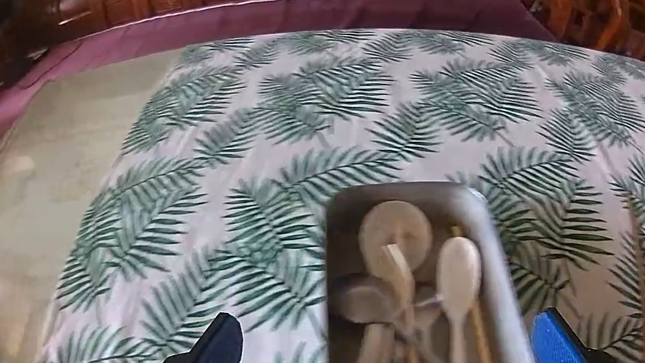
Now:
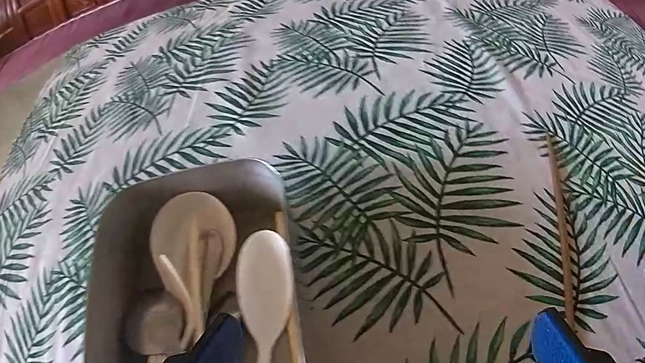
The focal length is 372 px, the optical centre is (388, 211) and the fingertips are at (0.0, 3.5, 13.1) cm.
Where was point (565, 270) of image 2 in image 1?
[640, 287]
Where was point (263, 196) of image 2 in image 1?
[453, 212]
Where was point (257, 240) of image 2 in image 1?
[454, 243]
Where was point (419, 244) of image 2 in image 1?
[552, 260]
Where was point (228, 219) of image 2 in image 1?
[427, 225]
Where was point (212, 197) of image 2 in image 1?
[415, 207]
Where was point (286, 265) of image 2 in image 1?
[475, 264]
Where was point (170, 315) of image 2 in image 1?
[374, 295]
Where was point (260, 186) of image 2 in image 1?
[456, 205]
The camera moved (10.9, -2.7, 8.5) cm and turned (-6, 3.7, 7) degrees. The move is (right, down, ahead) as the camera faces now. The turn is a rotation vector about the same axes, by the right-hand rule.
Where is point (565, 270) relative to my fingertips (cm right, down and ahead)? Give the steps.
Same point in image 1: (640, 287)
Lens distortion: too large to triangulate
Depth: about 22.3 cm
Right of the camera: about 11.6 cm
Down from the camera: about 3.9 cm
Offset = (right, down, depth) - fingertips = (11.6, 3.9, 22.3) - (0.0, 3.5, 13.1) = (11.6, 0.4, 9.2) cm
If I closed now, would that point be between the fingertips? no
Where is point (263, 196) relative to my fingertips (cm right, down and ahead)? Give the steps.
Same point in image 1: (453, 212)
Lens distortion: small
Corrected for the turn = (453, 212) rotated by (6, -3.7, -7) degrees = (426, 167)
Parallax in x = 426 - 263 = 163 px
Pixels from centre = 426 - 388 = 38 px
Depth = (focal length * move right - pixels from centre * move ahead) / parallax = (372 * 10.9 - 38 * 8.5) / 163 = (4054.8 - 323) / 163 = 3731.8 / 163 = 22.9 cm
Right of the camera: about -8.0 cm
Down from the camera: about -0.9 cm
Offset = (right, down, depth) - fingertips = (-8.0, -0.9, 22.9) - (0.0, 3.5, 13.1) = (-8.0, -4.4, 9.8) cm
If I closed now, would that point be between the fingertips? no
